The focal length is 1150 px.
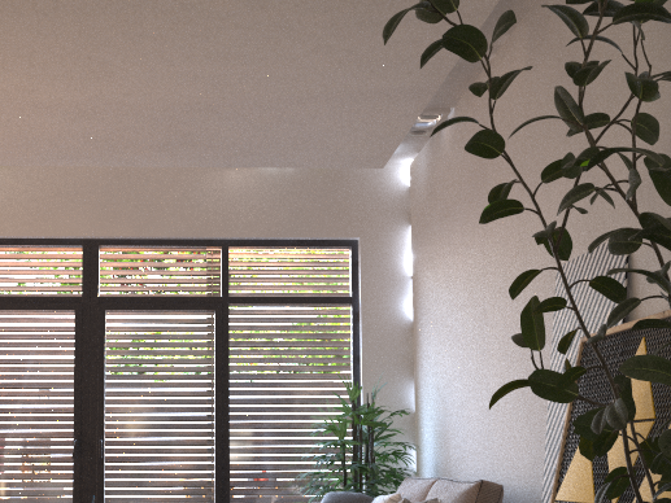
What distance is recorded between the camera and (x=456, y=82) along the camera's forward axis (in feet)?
26.0

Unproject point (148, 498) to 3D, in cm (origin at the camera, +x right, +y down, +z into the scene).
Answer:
(-155, 206, 937)

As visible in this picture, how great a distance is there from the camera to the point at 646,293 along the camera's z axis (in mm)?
4977

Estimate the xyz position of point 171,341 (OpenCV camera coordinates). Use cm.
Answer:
(-138, 76, 964)

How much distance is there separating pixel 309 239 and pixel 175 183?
1.23 metres

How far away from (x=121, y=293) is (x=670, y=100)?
585cm

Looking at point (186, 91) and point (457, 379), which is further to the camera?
point (457, 379)

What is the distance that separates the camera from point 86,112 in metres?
7.88

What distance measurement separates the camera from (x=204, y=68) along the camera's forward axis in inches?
279

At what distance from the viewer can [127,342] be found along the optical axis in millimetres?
9584

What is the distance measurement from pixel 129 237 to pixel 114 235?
0.13 m

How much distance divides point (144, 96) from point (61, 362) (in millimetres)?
2903

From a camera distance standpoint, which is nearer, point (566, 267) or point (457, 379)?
point (566, 267)

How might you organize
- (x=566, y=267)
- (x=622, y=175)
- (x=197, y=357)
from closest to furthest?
1. (x=622, y=175)
2. (x=566, y=267)
3. (x=197, y=357)

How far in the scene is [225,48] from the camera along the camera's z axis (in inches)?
267

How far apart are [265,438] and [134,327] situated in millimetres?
1458

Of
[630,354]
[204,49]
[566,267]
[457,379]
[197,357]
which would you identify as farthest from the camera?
[197,357]

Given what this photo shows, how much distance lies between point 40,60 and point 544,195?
305 cm

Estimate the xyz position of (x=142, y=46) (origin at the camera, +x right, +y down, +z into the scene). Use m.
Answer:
(-1.12, -1.19, 6.69)

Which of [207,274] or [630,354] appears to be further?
[207,274]

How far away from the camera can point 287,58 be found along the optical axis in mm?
6994

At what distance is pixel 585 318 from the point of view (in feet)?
18.3

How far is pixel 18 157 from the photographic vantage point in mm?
8965
